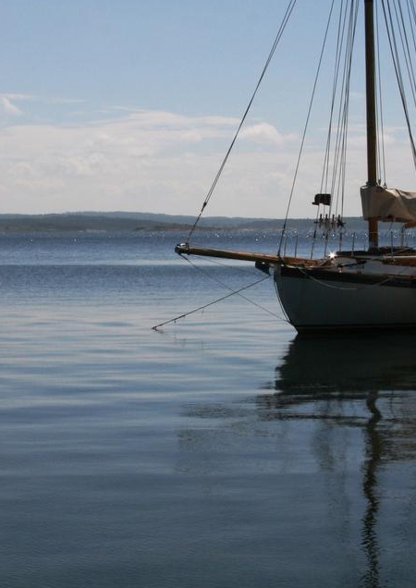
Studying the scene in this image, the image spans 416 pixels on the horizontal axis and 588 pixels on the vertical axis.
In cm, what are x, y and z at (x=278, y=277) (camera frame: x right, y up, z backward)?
(210, 48, -3384)

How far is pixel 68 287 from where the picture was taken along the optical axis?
2735 inches

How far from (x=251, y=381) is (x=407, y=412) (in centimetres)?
505

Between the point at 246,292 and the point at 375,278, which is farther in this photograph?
the point at 246,292

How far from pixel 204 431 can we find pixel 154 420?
1219 mm

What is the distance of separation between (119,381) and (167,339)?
33.8ft

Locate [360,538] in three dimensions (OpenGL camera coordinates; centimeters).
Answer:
(155, -248, -1165)

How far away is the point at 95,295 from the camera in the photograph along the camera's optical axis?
2393 inches

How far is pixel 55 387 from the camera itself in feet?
75.3

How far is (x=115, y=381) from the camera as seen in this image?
24140mm

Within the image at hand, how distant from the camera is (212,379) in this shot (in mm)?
24919

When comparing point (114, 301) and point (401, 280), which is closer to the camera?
point (401, 280)

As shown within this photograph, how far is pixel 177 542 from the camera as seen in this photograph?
11501 millimetres

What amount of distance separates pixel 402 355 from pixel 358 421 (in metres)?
10.9

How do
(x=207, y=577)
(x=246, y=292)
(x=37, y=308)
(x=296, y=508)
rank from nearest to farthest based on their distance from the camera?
1. (x=207, y=577)
2. (x=296, y=508)
3. (x=37, y=308)
4. (x=246, y=292)

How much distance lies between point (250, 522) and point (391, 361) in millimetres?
16834

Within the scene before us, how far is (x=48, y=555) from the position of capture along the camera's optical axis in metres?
11.0

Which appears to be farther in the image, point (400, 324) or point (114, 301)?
point (114, 301)

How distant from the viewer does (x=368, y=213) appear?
1400 inches

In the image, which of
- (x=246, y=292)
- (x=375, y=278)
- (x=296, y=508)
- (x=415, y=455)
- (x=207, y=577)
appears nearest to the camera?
(x=207, y=577)

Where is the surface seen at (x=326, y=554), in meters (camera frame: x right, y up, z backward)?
(1.14, -2.51, -11.07)

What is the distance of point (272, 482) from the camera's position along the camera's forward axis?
47.6 ft

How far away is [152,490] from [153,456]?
6.98 feet
